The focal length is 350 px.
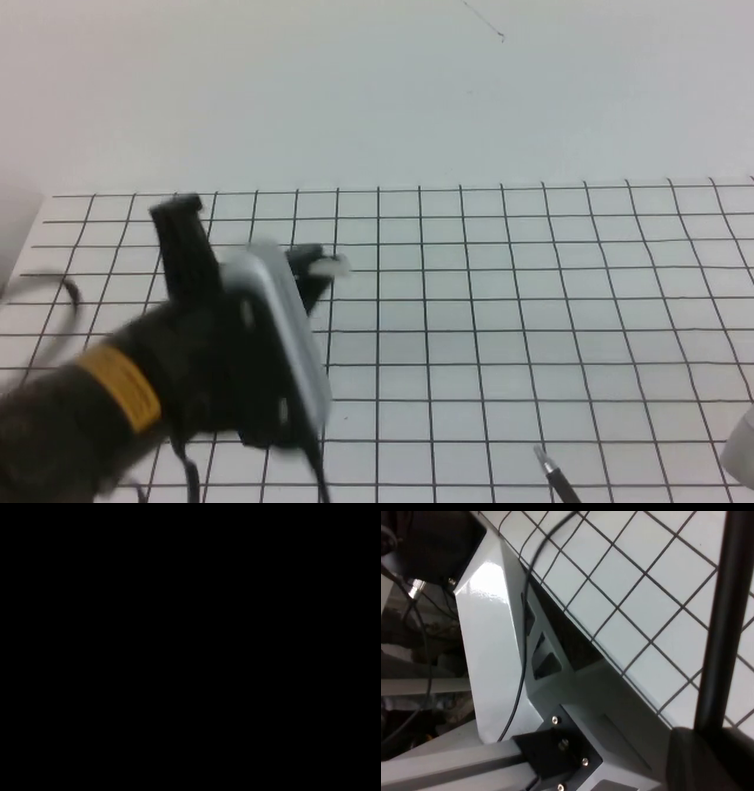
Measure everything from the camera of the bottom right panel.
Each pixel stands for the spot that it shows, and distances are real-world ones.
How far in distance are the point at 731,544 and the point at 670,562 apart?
0.228 meters

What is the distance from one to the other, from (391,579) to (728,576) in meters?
0.393

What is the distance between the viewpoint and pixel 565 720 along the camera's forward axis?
0.362m

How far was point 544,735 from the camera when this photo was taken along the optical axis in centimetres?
35.0

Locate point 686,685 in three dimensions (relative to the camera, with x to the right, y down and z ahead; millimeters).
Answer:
(104, 23, 308)

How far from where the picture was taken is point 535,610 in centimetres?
51.3

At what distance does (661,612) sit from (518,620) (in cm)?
22.3

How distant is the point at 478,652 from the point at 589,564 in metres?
0.229

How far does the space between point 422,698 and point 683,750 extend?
1.144 m

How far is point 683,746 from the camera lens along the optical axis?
0.100 m

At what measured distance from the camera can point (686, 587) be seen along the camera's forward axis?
1.017ft

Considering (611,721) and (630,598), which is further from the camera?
(611,721)

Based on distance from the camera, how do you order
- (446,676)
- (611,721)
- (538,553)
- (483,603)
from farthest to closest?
1. (446,676)
2. (611,721)
3. (483,603)
4. (538,553)

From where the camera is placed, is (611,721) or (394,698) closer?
(611,721)

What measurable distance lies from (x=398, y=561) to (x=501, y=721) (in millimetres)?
272

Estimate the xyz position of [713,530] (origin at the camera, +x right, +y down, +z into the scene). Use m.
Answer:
(0.122, -0.107, 0.297)

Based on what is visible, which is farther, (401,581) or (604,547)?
(401,581)

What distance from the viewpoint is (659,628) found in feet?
1.061

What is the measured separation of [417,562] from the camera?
0.427 metres

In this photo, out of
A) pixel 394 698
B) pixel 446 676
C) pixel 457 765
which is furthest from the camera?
pixel 446 676

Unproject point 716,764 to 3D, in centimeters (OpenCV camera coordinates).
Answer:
(3.8, 2.7, 9.1)

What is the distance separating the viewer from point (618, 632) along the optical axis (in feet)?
1.144

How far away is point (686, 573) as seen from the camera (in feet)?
1.018
